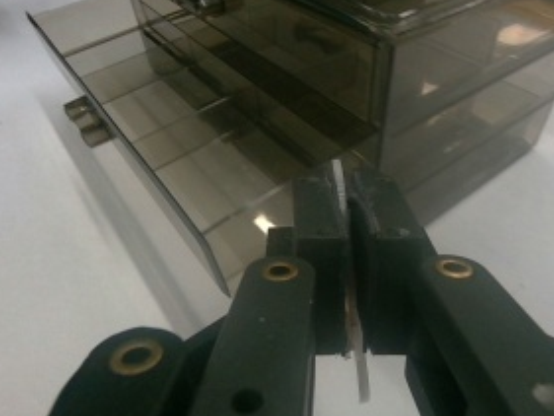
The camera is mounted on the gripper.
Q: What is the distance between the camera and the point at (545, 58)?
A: The depth is 178 millimeters.
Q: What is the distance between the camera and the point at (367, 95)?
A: The depth is 136 millimeters.
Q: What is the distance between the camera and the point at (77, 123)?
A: The depth is 206 millimeters.
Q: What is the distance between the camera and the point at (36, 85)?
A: The depth is 329 millimeters.
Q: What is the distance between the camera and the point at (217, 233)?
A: The depth is 128 millimeters.
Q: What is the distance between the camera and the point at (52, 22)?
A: The depth is 267 millimeters.
